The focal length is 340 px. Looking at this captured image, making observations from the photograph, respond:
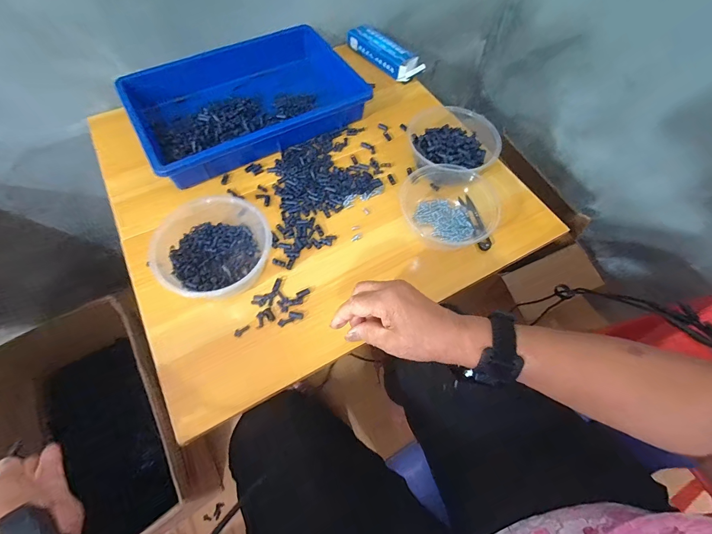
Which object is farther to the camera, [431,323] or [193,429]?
[193,429]

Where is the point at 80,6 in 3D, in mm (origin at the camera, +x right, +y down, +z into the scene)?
(-436, -412, 534)

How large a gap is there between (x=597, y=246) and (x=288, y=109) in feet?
2.874

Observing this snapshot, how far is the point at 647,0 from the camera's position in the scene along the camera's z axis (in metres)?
0.609

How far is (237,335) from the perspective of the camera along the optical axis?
425 mm

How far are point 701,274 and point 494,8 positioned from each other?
79.9 centimetres

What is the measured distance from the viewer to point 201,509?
764 mm

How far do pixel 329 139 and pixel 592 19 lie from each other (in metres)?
0.629

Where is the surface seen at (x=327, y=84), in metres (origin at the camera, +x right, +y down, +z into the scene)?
(-0.058, -0.370, 0.683)

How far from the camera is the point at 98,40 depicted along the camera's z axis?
22.08 inches

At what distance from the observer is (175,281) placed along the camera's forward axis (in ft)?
1.393

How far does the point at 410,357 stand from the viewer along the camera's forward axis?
325 millimetres

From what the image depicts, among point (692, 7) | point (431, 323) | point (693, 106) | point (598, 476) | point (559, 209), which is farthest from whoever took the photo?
point (559, 209)

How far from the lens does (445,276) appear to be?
1.633 feet

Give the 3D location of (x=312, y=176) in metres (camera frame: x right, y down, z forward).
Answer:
(-0.070, -0.145, 0.543)

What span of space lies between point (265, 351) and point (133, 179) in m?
0.411

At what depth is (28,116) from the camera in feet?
1.924

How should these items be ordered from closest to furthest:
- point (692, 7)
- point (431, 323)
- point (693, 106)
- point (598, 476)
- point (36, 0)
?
point (431, 323) < point (598, 476) < point (36, 0) < point (692, 7) < point (693, 106)

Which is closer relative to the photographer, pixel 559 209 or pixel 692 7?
pixel 692 7

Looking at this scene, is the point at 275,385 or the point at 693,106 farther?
the point at 693,106

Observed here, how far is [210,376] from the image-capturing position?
0.400 meters

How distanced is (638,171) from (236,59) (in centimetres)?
92.1

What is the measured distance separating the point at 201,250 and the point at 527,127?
3.069 ft
